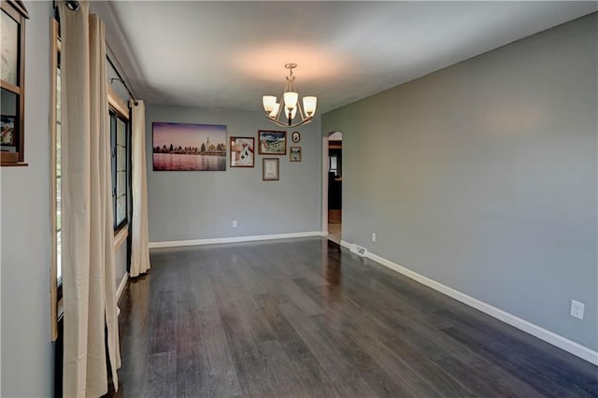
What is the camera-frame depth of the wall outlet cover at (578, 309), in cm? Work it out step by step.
Opposite edges: (577, 300), (577, 318)
Physical size across the line of sight ≈ 13.8 cm
Size in pixels = 318 - 300 = 18 px
Focal length ≈ 340 px
Distance = focal length · physical size / size in pixels = 340 · 13.8 / 18 = 260.7 cm
